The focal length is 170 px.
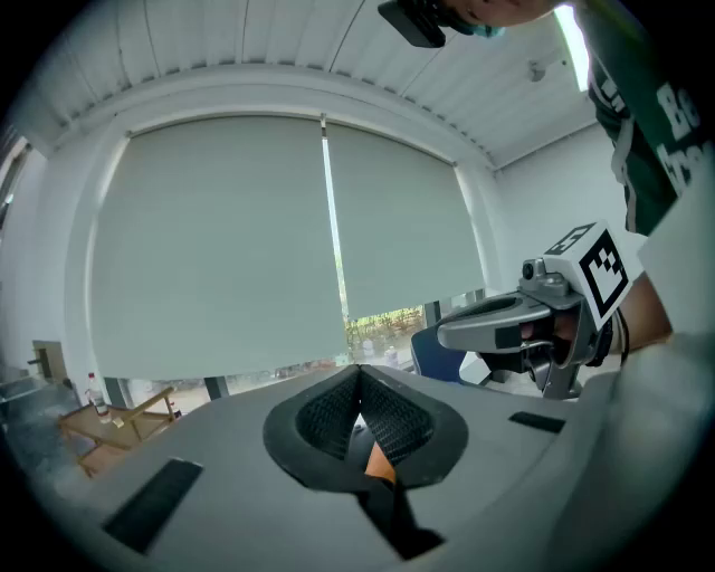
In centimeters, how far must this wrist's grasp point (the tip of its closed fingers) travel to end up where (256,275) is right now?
102.7

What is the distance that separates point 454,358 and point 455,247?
4.208 feet

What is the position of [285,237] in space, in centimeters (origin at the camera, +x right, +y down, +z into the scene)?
(-47.8, -27.5, 102.3)

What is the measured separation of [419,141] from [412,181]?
0.690 m

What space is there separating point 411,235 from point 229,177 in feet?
5.054

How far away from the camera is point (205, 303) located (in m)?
0.767

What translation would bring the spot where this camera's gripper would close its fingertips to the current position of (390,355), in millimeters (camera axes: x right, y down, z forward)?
(229, 525, 1087)

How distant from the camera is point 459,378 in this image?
1.013m

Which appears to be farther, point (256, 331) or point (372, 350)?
point (372, 350)

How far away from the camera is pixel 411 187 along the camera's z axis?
1.594 meters

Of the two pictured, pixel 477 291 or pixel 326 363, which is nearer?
pixel 326 363

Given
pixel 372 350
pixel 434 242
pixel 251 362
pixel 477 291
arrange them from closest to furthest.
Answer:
pixel 251 362 → pixel 372 350 → pixel 434 242 → pixel 477 291

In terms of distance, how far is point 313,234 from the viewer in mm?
1104

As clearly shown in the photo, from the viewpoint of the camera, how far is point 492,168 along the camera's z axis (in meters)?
2.290

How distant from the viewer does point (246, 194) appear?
93.5cm

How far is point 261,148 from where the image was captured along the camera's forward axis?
0.999 meters

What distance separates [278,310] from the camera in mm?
945

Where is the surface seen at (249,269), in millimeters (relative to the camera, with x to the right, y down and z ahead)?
(-658, -60, 907)

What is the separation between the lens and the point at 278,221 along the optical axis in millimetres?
1015

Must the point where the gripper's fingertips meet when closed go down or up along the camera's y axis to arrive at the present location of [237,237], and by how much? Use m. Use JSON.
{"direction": "up", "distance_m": 0.316}

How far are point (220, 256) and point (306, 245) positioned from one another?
1.793 ft

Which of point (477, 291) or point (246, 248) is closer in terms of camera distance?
point (246, 248)

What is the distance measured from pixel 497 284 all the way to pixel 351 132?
2.500 meters

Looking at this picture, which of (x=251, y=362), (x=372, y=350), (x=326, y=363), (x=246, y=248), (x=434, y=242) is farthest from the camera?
(x=434, y=242)

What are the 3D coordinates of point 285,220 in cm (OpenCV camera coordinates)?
(-49.0, -39.4, 103.4)

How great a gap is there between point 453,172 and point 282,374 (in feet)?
10.545

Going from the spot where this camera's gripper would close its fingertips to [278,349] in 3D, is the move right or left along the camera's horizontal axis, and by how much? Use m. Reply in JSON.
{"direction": "left", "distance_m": 0.484}
